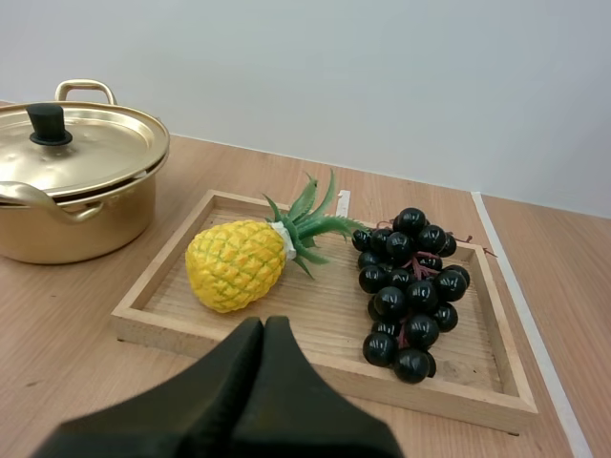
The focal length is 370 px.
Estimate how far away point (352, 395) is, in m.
0.230
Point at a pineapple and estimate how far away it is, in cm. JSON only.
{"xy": [236, 260], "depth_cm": 22.8}
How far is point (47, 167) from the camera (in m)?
0.259
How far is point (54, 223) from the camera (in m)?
0.249
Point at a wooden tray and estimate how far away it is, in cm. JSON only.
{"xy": [478, 386], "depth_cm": 24.0}
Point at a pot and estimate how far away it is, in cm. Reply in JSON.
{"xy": [77, 176], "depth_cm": 25.9}
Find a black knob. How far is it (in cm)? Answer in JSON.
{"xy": [45, 116], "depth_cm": 26.8}
